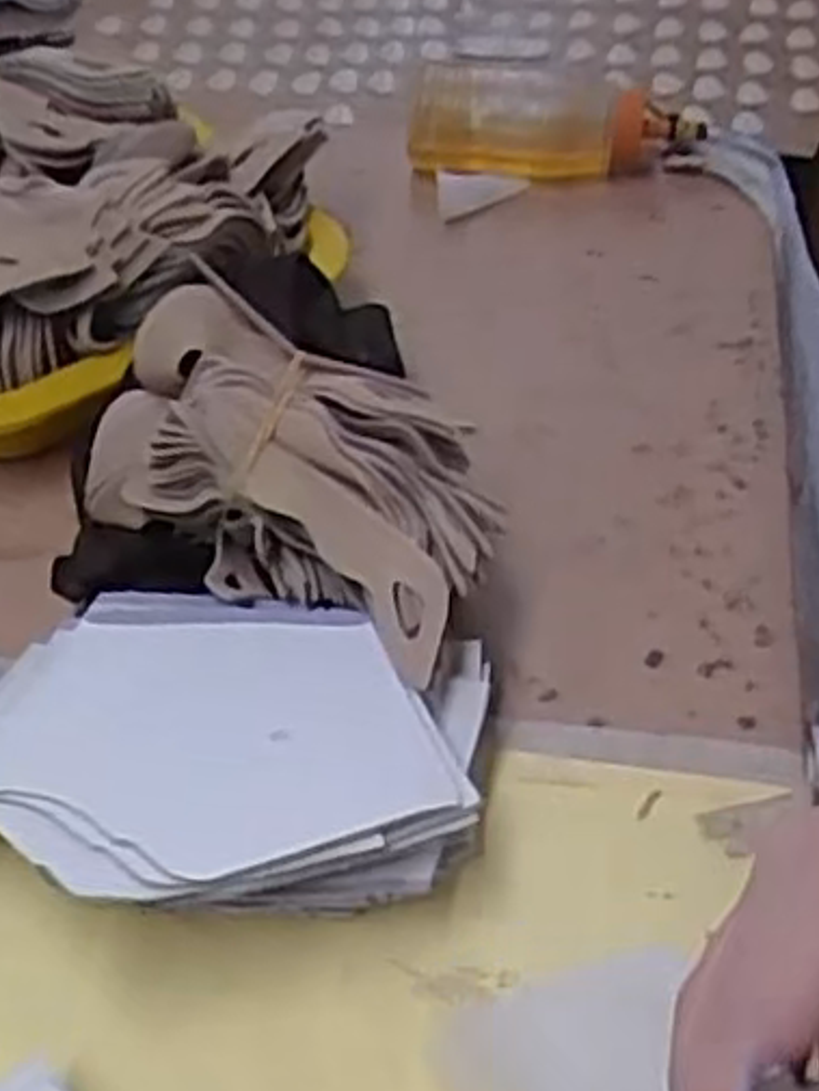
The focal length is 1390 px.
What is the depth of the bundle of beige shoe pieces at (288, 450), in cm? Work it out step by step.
Endpoints: (131, 364), (486, 564)
Physical size ~ 13.8 cm
Size in pixels = sqrt((486 - 131)**2 + (564 - 364)**2) = 407 px
Depth = focal length * physical size / size in pixels = 1390 * 13.8 / 407 = 47.1 cm
